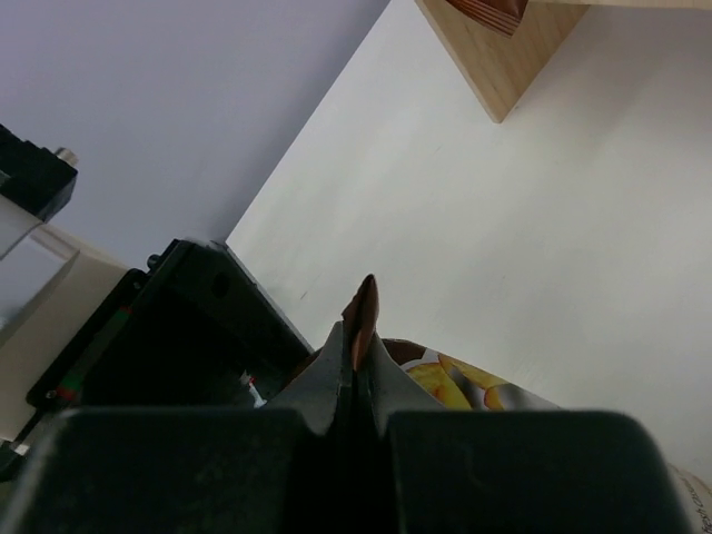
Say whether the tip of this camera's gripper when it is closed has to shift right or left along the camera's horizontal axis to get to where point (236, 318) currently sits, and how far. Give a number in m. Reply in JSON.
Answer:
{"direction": "left", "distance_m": 0.043}

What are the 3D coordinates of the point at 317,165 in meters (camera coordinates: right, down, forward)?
(-0.074, -0.184, 0.751)

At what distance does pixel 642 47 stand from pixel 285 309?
1.804 feet

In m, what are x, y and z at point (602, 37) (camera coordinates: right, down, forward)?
(0.279, -0.271, 0.497)

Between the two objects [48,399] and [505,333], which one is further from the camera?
[505,333]

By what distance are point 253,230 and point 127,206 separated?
8.70 inches

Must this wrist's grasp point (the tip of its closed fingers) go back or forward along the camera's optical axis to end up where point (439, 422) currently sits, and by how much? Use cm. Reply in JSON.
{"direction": "back", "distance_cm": 11.6}

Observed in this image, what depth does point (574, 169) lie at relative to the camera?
0.46 m

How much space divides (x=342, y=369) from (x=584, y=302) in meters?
0.37

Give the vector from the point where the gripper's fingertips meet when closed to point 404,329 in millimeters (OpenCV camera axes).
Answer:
(54, 49, 366)

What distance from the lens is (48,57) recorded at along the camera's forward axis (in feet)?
2.00

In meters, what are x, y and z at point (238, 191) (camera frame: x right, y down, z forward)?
(-0.243, -0.159, 0.867)

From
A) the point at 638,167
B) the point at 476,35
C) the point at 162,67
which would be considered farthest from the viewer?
the point at 162,67

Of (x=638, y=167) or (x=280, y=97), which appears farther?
(x=280, y=97)

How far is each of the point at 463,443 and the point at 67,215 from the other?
0.85 m

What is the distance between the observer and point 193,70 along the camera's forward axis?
720 mm

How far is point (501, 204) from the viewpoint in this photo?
498mm

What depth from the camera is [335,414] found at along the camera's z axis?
0.07m

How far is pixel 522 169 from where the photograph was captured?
1.633 feet

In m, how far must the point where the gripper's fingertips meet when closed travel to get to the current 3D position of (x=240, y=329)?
0.04

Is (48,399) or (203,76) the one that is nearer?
(48,399)

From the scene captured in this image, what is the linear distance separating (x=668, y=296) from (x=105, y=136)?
784mm

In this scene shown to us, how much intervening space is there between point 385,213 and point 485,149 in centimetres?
15.5

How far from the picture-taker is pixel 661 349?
353 millimetres

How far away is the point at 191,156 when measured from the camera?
0.78 meters

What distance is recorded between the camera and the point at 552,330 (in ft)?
1.35

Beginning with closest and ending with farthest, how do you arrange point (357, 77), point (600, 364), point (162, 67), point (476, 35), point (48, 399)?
point (48, 399) < point (600, 364) < point (476, 35) < point (162, 67) < point (357, 77)
